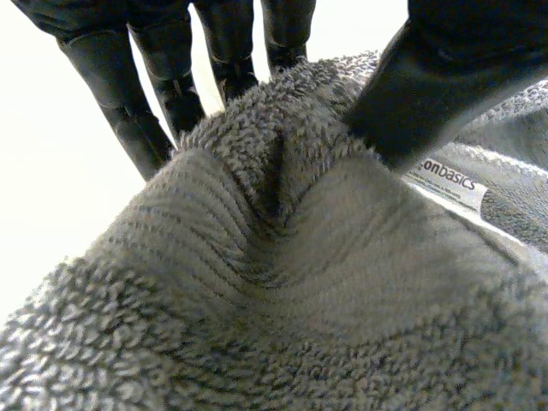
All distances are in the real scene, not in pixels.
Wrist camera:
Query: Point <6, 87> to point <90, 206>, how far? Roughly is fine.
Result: 22 centimeters
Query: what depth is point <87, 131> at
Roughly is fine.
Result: 56 centimeters
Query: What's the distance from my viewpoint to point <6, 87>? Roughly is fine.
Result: 52 centimeters
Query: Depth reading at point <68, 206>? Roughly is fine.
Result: 55 centimeters
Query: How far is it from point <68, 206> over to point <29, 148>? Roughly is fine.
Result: 11 centimeters
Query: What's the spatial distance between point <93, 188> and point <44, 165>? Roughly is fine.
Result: 8 centimeters
